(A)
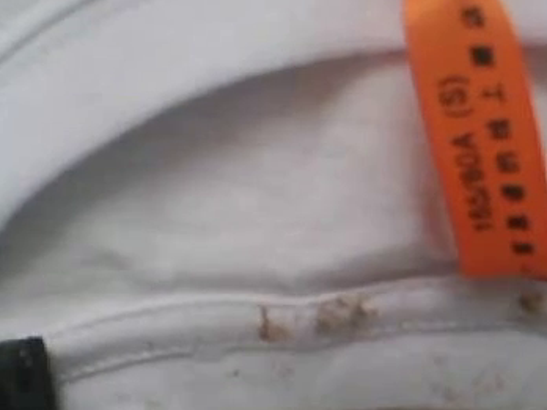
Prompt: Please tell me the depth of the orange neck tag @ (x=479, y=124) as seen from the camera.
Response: about 0.091 metres

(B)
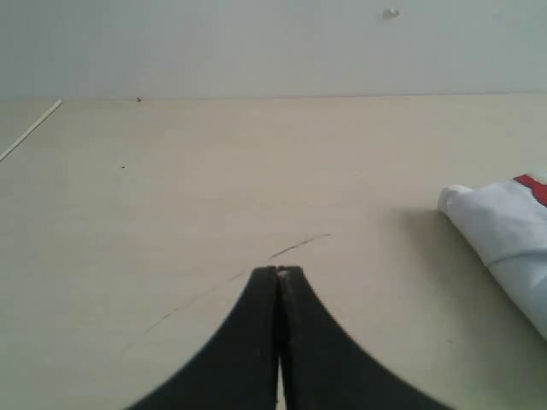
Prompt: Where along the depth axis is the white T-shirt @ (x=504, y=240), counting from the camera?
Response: about 0.310 metres

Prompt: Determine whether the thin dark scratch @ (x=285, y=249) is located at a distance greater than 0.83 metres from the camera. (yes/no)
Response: no

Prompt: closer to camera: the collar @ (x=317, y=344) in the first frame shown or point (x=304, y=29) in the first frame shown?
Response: point (x=304, y=29) in the first frame shown

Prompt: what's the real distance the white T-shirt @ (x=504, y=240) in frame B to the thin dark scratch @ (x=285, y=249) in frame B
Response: about 0.173 metres

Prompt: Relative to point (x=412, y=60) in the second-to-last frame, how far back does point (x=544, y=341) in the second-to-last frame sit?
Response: about 0.029 metres

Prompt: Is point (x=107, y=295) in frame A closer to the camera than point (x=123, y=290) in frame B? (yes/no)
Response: yes

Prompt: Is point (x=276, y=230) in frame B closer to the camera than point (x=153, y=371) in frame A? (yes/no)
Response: no

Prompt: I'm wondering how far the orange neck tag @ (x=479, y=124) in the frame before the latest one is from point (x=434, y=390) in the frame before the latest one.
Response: about 0.047 metres

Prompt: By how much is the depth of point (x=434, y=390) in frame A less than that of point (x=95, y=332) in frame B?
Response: 0.197 metres

